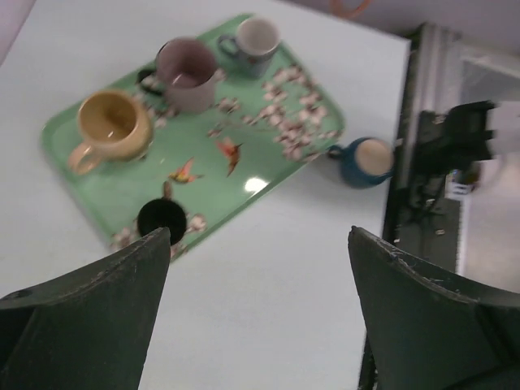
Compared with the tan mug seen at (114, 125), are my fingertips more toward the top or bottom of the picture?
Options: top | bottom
bottom
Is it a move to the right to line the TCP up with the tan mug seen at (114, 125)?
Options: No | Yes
No
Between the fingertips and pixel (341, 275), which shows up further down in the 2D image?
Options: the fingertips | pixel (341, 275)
pixel (341, 275)
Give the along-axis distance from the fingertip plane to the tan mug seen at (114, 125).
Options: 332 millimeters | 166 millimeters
332 millimeters
